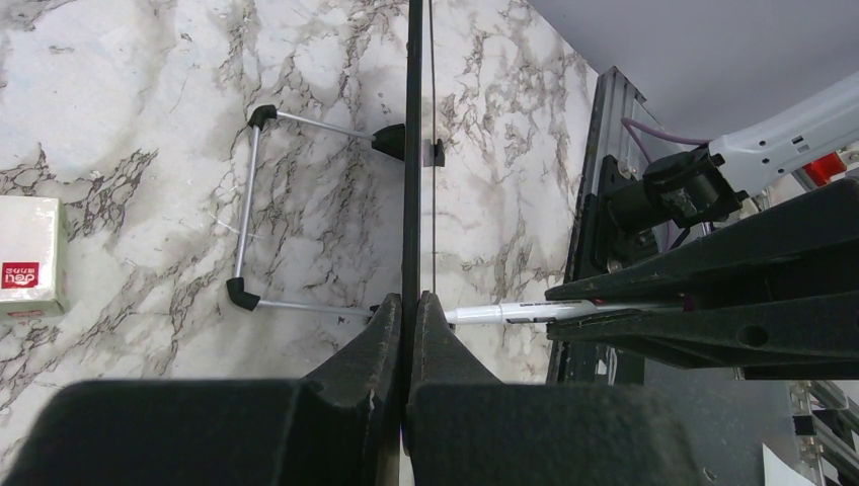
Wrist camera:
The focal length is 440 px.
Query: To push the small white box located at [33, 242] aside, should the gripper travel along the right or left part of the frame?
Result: left
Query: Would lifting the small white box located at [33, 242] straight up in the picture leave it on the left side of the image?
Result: yes
